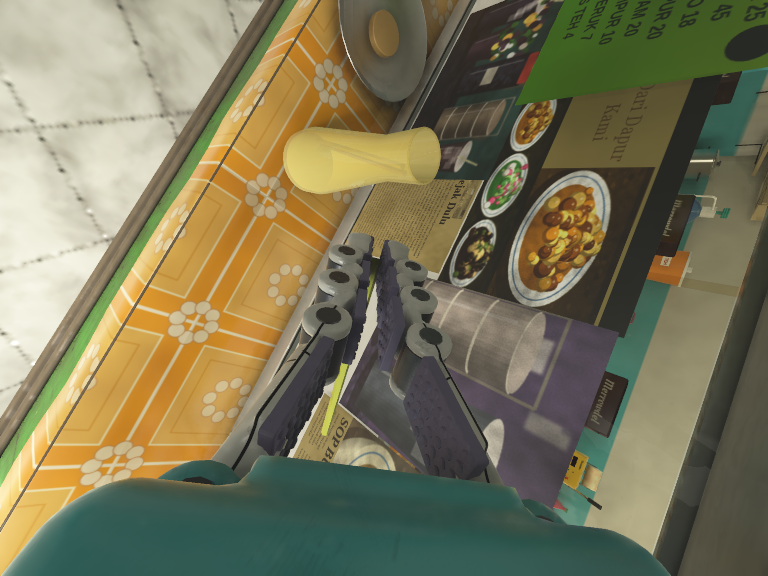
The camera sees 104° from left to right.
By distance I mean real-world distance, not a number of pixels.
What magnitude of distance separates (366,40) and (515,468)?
60.4cm

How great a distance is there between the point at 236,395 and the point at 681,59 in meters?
0.689

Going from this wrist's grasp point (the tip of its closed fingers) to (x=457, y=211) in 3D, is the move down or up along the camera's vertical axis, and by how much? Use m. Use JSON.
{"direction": "up", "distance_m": 0.091}

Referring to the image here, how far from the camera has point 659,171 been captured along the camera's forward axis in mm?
278

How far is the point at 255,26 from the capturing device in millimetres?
926

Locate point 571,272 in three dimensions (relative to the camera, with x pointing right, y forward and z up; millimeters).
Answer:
(178, 288, 15)

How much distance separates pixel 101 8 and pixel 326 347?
4.099 feet

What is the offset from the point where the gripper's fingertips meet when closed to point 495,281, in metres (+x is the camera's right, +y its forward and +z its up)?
(0.125, 0.178, -0.001)

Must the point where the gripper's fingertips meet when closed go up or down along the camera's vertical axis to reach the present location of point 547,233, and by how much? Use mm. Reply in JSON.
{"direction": "up", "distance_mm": 49}

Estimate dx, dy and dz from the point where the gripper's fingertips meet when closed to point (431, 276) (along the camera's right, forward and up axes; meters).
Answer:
(0.064, 0.230, 0.006)

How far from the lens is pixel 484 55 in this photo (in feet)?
1.592

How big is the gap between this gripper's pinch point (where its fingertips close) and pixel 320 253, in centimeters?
39.1

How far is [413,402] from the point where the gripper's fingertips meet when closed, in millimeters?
72

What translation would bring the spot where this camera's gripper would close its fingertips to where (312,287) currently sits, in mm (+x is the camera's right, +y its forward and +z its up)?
(-115, 358, -7)

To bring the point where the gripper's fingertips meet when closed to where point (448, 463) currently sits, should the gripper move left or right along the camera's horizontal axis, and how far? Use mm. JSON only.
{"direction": "right", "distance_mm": 20}

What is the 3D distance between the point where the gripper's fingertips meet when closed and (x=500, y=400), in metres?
0.204

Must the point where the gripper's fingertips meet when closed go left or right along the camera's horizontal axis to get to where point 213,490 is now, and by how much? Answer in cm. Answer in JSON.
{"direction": "left", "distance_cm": 1.7}

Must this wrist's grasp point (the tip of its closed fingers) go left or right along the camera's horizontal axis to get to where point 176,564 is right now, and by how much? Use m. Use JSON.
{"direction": "left", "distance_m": 0.016}

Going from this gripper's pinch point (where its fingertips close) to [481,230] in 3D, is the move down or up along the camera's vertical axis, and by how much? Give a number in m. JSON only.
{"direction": "up", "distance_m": 0.061}

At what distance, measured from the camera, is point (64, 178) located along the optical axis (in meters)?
0.816
